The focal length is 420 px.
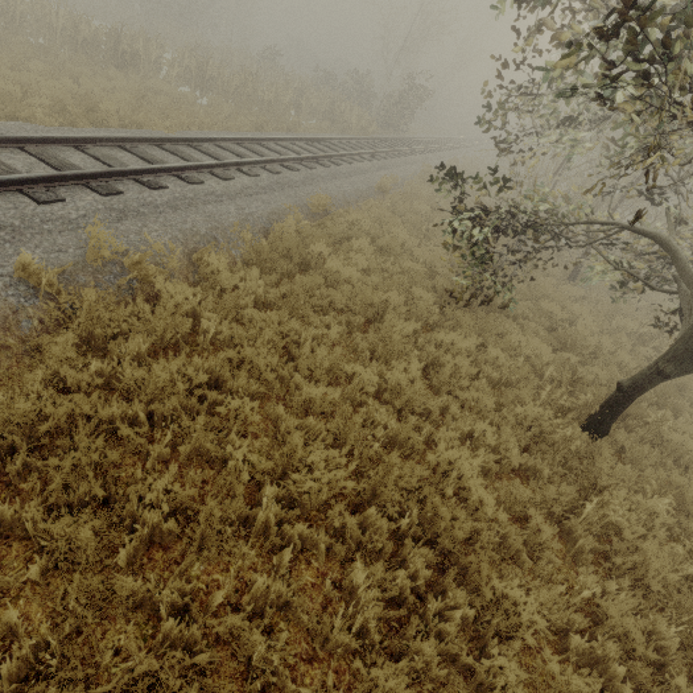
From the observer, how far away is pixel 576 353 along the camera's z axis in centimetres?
923

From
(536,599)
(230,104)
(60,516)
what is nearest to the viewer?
(60,516)

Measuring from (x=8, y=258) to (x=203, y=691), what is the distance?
16.7ft

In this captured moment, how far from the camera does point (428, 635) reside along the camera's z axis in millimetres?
3763

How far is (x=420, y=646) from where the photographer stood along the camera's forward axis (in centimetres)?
342

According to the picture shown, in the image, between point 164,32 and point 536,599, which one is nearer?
point 536,599

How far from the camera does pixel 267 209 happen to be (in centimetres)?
927

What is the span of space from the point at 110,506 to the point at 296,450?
170 centimetres

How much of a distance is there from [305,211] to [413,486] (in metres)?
7.66

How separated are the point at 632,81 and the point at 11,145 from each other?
8.96 metres

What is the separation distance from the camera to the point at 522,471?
6.00 metres

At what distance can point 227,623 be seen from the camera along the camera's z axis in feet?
10.1

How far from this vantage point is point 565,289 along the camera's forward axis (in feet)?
40.6

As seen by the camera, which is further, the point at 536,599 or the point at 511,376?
the point at 511,376

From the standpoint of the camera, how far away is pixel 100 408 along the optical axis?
3910 mm

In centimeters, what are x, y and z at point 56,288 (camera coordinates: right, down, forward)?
(-346, -70, 494)

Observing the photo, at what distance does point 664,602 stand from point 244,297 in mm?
6153

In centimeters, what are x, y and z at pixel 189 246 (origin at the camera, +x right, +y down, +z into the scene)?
(-263, -169, 695)

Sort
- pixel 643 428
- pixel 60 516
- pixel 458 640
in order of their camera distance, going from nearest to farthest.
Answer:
1. pixel 60 516
2. pixel 458 640
3. pixel 643 428

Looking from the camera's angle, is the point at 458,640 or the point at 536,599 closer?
the point at 458,640

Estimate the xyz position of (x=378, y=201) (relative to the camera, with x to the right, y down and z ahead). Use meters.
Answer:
(0.99, -4.59, 13.09)

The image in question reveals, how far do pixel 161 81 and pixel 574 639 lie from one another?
2010 cm
